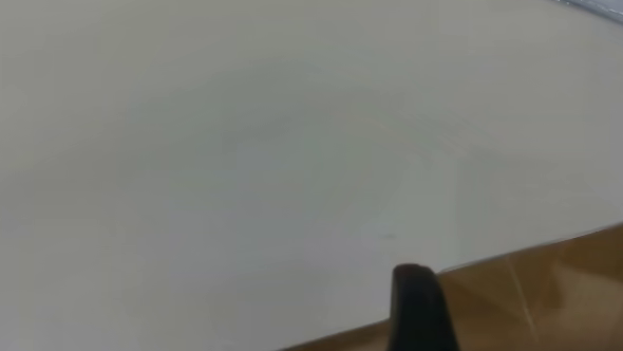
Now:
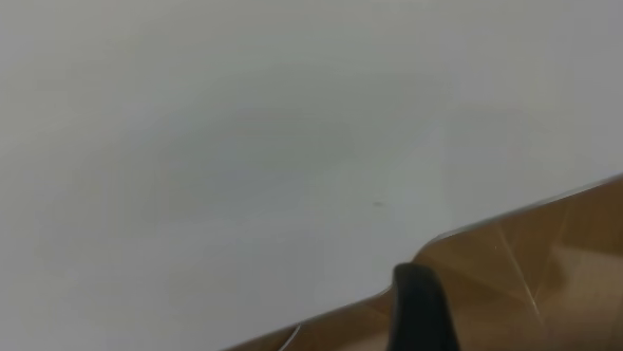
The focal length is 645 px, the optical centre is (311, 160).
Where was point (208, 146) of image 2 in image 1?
[238, 175]
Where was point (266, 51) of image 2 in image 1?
[296, 89]
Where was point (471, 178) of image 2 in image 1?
[477, 220]
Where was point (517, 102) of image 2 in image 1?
[525, 151]
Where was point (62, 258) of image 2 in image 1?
[101, 270]
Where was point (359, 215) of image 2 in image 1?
[372, 248]
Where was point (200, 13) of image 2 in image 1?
[237, 49]
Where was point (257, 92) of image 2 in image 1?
[285, 127]
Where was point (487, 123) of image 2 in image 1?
[495, 169]
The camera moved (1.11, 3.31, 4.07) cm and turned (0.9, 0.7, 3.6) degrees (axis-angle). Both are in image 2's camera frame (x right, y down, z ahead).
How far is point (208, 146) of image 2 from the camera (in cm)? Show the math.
Match in image 1: (238, 175)
Lens distortion: small
Without the rotation = (238, 175) rotated by (-0.9, -0.7, -3.6) degrees = (231, 190)
Shift in y = 190 - 146 = 44 px
Pixels from centre = 190 - 160 = 30 px
Depth = (focal length × move down - pixels from centre × move ahead) / shift = (645 × 3.31 - 30 × 4.07) / 44 = (2134.95 - 122.1) / 44 = 2012.85 / 44 = 45.7 cm
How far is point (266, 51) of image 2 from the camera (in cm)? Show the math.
Match in image 1: (296, 89)
Lens distortion: small
Without the rotation = (296, 89) rotated by (-0.9, -0.7, -3.6) degrees = (284, 101)
Shift in y = 101 - 51 = 50 px
Pixels from centre = 101 - 160 = -59 px
Depth = (focal length × move down - pixels from centre × move ahead) / shift = (645 × 3.31 - (-59) × 4.07) / 50 = (2134.95 - (-240.13)) / 50 = 2375.08 / 50 = 47.5 cm
